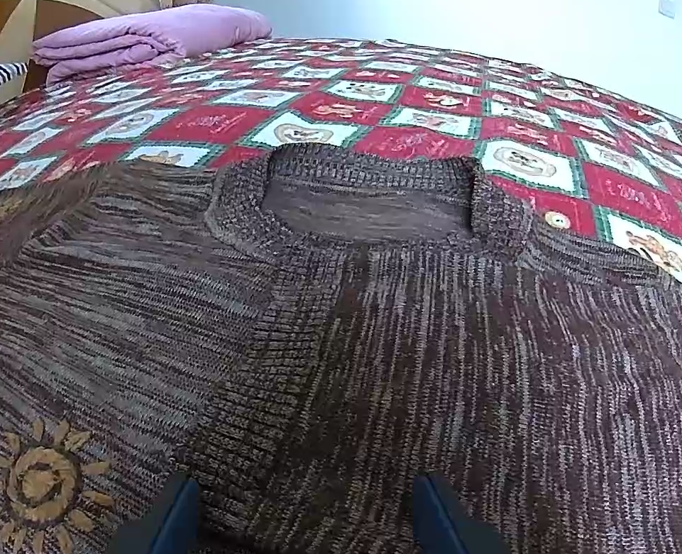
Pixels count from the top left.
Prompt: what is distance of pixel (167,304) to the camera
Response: 6.8 in.

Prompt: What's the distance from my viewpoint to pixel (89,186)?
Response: 10.7 in.

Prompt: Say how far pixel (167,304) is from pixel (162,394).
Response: 1.9 in.

